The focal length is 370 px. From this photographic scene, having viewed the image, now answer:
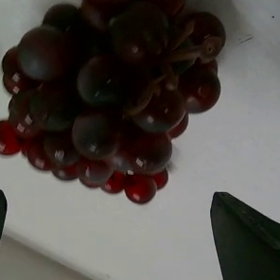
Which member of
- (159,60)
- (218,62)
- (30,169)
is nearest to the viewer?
(159,60)

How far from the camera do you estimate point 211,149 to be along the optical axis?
230mm

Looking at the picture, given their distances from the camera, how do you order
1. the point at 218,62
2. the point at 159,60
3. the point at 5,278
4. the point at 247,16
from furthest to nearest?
the point at 5,278 → the point at 218,62 → the point at 247,16 → the point at 159,60

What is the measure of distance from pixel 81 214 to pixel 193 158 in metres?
0.18

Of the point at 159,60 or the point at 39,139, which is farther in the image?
the point at 39,139

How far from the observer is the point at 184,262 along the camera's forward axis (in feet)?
1.31

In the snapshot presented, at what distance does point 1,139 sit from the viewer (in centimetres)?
19.2

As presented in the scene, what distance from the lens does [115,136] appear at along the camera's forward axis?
14.3 cm

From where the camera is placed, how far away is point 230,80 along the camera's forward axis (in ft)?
0.60

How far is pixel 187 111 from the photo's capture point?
0.16m

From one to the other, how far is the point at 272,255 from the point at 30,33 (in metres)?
0.11

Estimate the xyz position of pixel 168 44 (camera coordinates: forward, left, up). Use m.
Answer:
(0.137, -0.010, 0.035)

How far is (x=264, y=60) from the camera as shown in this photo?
0.17m

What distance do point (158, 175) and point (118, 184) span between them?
0.03m

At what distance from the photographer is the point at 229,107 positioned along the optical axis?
198 mm

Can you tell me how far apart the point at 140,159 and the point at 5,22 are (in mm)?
110

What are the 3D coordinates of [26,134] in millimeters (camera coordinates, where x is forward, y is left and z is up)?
(182, 57, 3)

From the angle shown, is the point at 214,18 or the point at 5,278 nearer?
the point at 214,18

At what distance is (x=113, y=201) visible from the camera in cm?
33.0

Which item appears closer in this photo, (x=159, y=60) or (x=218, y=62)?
(x=159, y=60)

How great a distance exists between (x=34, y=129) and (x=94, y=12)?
64 mm

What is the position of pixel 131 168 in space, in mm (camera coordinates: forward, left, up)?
(157, 4, -12)
